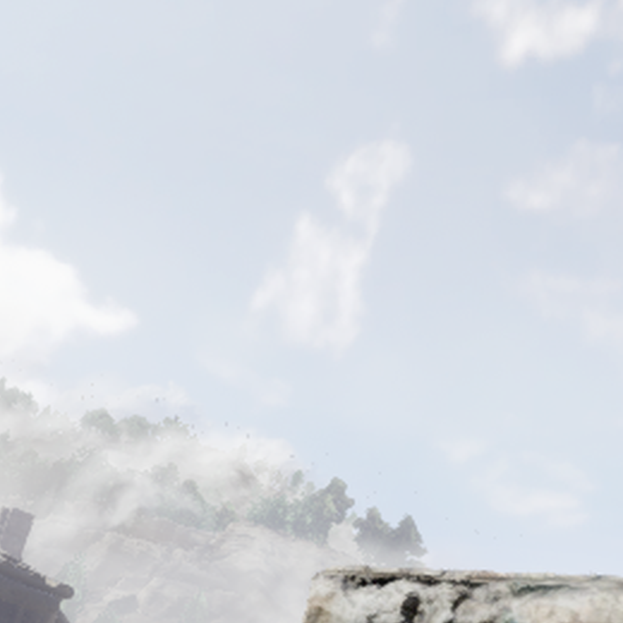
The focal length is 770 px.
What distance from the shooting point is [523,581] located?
160cm

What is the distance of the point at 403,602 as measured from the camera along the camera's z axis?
5.62 ft

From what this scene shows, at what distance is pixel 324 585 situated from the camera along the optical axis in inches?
73.3

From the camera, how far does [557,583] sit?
1550mm

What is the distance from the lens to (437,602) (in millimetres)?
1668

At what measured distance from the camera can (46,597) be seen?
21143mm
